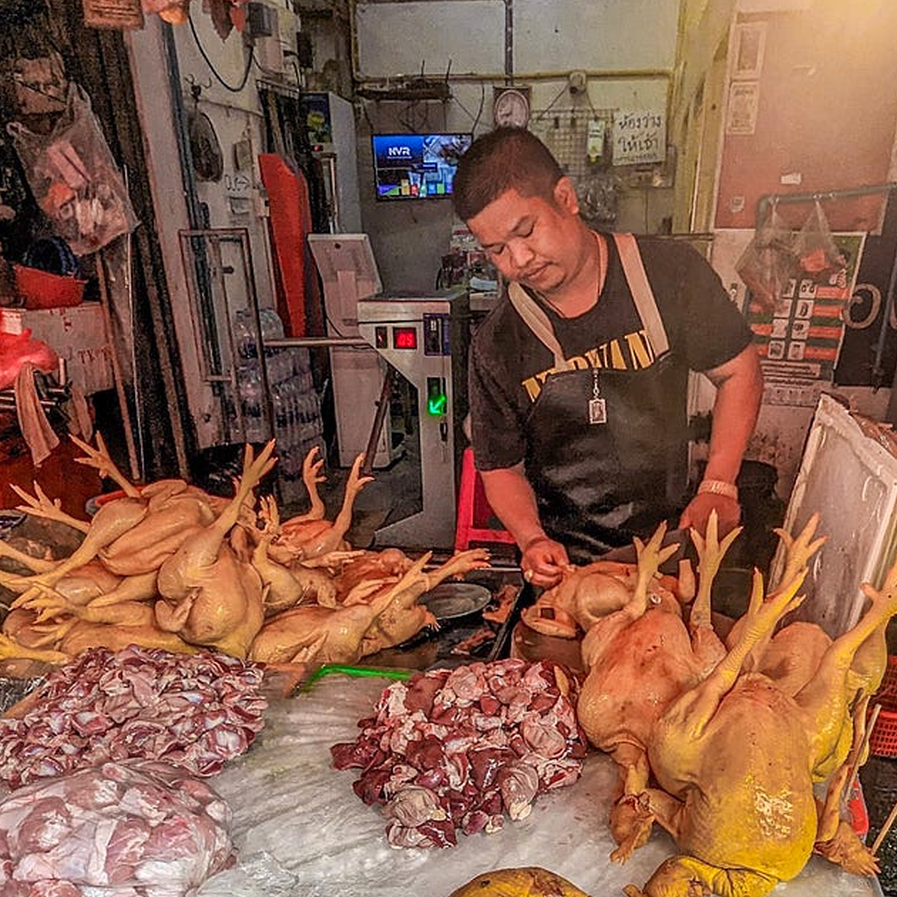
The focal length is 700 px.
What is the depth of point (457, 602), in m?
2.69
